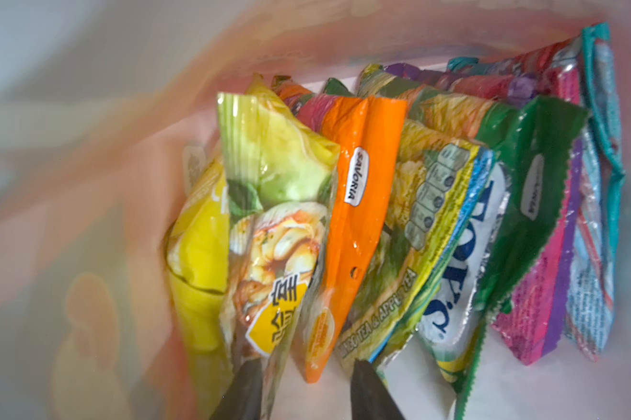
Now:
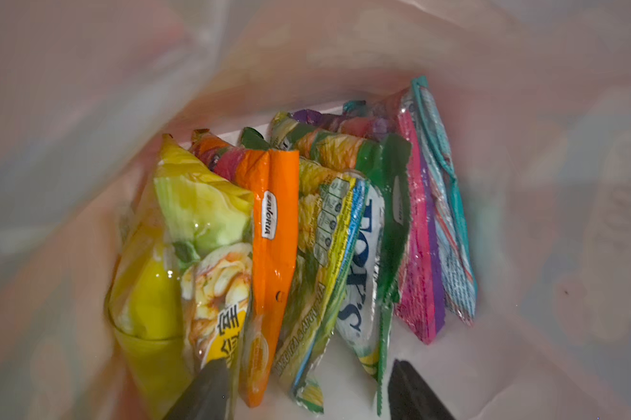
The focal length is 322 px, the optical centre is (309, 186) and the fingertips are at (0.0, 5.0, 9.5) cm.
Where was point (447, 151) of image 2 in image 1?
[616, 134]
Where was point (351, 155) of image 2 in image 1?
[473, 121]
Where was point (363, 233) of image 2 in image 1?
[471, 221]
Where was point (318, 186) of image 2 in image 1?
[423, 152]
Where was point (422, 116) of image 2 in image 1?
[588, 81]
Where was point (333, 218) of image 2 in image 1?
[440, 194]
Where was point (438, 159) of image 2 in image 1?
[601, 144]
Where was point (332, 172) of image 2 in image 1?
[444, 137]
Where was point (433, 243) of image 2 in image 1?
[566, 251]
